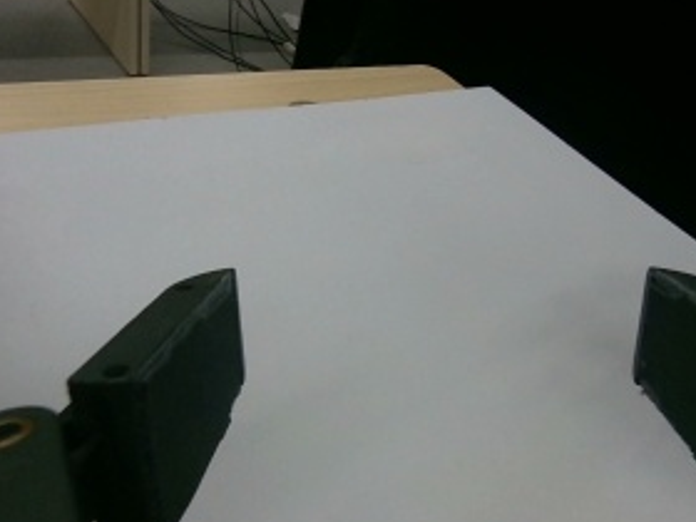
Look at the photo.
the depth at point column 160, row 396? Answer in a sentence. Answer: The distance between the lens and point column 160, row 396 is 0.071 meters.
Point column 130, row 31 vs point column 426, row 108: is the first one farther from the camera? Answer: yes
Determine the distance from point column 426, row 108 to point column 185, row 476. Answer in a sentence. Answer: A straight line from point column 426, row 108 to point column 185, row 476 would be 0.538 meters long.
Could you work out the distance between point column 476, row 493 and point column 130, row 31? Answer in a sentence. Answer: The straight-line distance between point column 476, row 493 and point column 130, row 31 is 1.738 meters.
